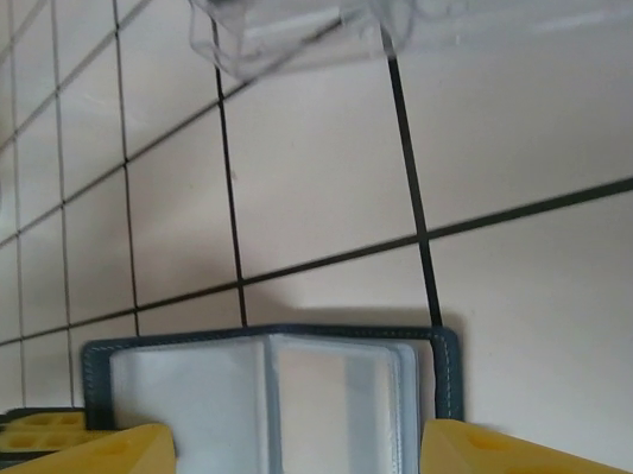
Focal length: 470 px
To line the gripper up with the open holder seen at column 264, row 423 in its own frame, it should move 1.2 cm to the left and 6.6 cm down.
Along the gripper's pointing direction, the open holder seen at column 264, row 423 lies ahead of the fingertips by 7.4 cm.
